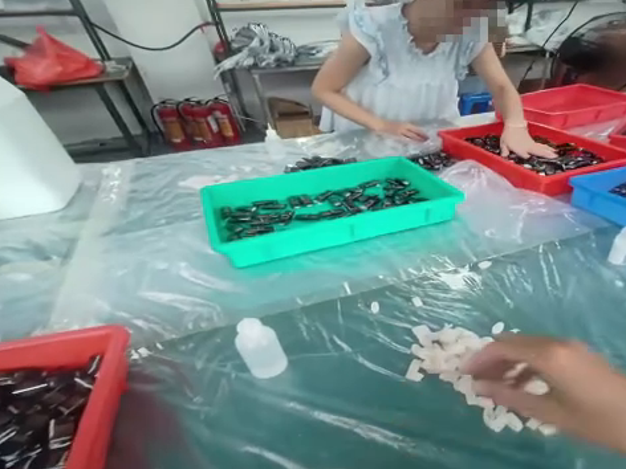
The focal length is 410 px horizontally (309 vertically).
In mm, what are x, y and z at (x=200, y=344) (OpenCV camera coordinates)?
(-114, 155, 482)

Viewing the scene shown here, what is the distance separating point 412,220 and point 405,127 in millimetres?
508

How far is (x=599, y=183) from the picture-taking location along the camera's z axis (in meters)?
0.605

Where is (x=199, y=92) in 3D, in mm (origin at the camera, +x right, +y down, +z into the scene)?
(-734, -1287, 3072)

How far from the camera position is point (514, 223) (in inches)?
21.13

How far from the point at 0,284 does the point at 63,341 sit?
25.7 cm

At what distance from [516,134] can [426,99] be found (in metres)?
0.337

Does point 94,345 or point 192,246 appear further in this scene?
point 192,246

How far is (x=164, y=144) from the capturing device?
3.480m

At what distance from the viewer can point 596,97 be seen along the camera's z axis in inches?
41.64

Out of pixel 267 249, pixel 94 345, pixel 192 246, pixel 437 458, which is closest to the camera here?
pixel 437 458

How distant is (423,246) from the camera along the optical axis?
58.8cm

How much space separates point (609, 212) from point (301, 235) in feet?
1.583

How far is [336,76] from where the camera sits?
3.204 ft

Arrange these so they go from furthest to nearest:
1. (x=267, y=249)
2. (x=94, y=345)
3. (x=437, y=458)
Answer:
(x=267, y=249) > (x=94, y=345) > (x=437, y=458)

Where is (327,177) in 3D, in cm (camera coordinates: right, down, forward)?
(3.4, -15.0, 83.2)

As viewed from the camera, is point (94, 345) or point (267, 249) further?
point (267, 249)

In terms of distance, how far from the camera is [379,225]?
61.0 cm

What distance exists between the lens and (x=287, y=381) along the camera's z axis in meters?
0.408

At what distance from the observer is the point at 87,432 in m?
0.343

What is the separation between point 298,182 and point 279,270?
323 mm

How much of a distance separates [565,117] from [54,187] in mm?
1112
